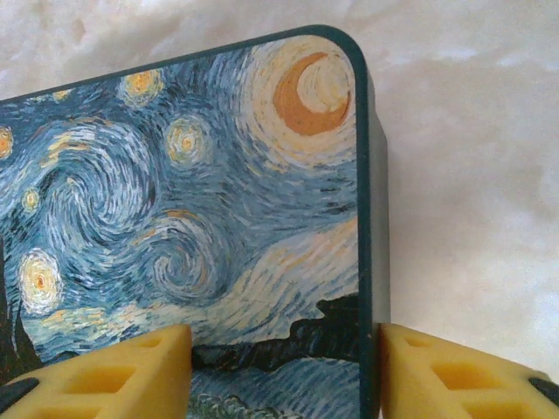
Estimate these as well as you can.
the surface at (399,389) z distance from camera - 0.07 m
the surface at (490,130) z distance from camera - 0.13 m
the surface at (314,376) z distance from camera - 0.08 m
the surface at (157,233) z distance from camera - 0.10 m
